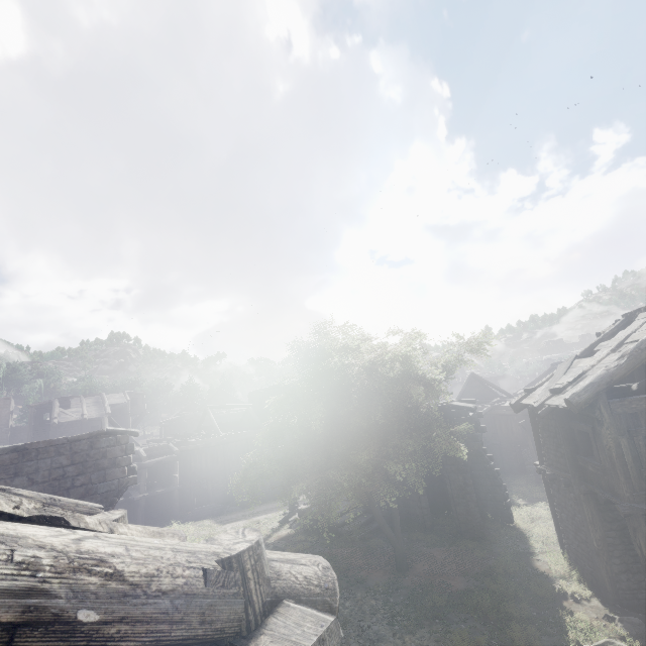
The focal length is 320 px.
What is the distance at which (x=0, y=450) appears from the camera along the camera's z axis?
37.2 feet

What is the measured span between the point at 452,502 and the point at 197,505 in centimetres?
2253

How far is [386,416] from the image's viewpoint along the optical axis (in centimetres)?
1443

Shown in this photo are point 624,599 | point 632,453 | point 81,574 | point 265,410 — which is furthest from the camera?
point 265,410

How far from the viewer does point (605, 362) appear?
1174 cm

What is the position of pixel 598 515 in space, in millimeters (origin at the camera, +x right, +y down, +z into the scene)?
(9640, 6739, 11320)

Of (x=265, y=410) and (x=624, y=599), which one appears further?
(x=265, y=410)

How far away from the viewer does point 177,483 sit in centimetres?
2552

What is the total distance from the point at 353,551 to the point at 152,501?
60.4 feet

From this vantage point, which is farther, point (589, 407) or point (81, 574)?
point (589, 407)

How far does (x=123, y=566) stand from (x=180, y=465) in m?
30.5

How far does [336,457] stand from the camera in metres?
13.4

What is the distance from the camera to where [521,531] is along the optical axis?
55.7ft

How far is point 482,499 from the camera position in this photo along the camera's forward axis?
19406 millimetres

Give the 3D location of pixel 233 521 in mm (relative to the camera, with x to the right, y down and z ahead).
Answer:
(-6296, 13980, 22766)

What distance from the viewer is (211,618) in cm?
209

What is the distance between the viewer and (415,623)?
35.4 ft

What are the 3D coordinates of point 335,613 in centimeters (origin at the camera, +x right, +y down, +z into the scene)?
(11, 262, 292)

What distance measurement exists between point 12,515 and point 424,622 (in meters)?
13.5

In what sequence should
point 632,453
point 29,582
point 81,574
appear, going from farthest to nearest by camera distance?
point 632,453 > point 81,574 > point 29,582

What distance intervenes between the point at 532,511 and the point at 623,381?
35.6ft

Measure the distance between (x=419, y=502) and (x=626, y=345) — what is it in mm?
13159

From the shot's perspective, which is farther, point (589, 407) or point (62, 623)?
point (589, 407)
